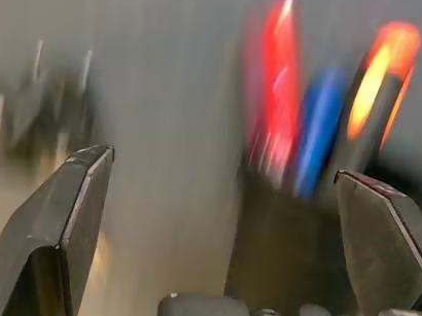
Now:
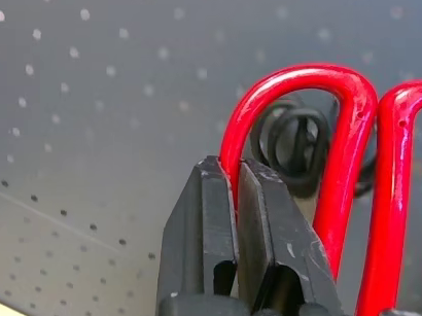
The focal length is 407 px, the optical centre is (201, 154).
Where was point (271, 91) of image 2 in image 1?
moved
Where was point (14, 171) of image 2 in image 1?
out of view
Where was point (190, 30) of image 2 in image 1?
out of view
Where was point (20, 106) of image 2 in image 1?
out of view
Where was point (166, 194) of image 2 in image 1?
out of view
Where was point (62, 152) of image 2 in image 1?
out of view
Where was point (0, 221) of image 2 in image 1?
out of view
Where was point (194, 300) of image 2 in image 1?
on the gripper
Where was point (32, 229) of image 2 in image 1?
out of view
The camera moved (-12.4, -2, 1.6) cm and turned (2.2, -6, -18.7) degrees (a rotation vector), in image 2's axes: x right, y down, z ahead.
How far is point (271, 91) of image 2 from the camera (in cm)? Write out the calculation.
Match in image 1: it moved, so can't triangulate
Depth ≈ 11.8 cm
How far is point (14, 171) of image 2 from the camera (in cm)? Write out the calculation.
Match in image 1: out of view, so can't triangulate
Depth ≈ 28.5 cm
